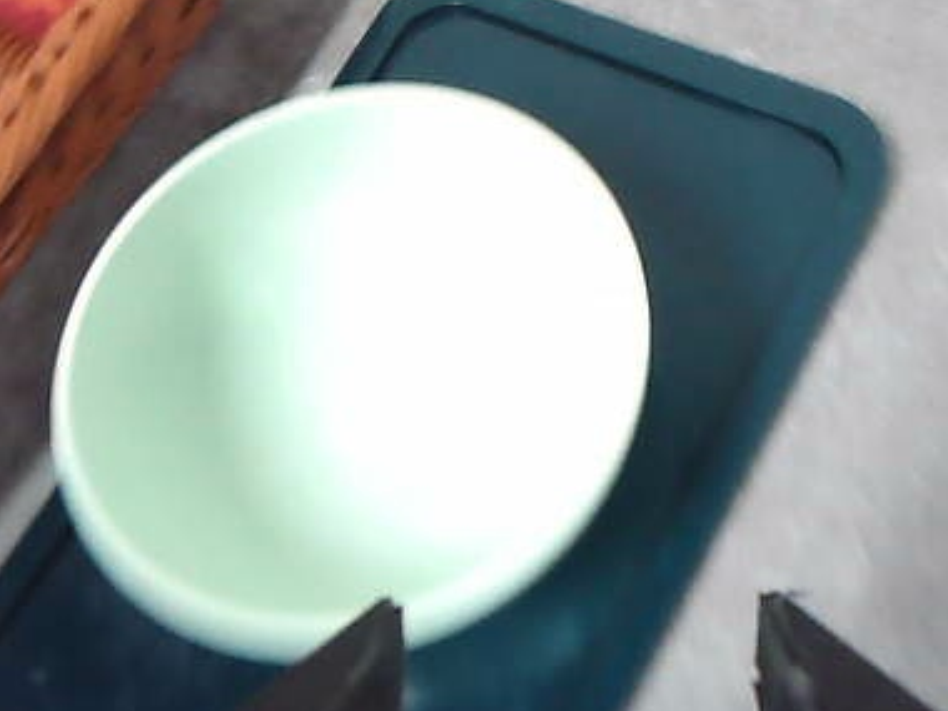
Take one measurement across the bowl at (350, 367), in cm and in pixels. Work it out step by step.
True span ≈ 13.2 cm
Edge pixels: (52, 404), (647, 334)
Apparent span = √((647 - 52)² + (404 - 334)²) = 599 px
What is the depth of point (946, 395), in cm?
28.8
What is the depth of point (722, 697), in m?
0.27
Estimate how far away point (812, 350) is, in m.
0.30
